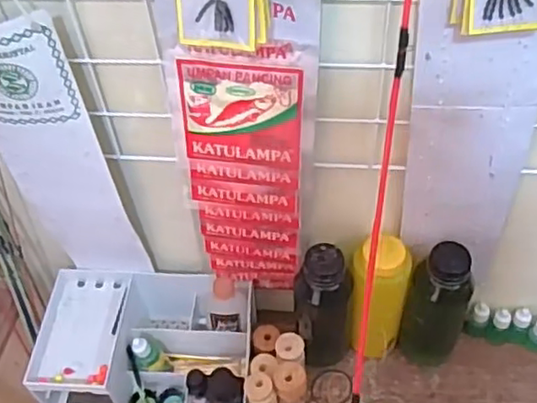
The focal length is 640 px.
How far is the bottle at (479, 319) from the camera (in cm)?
76.8
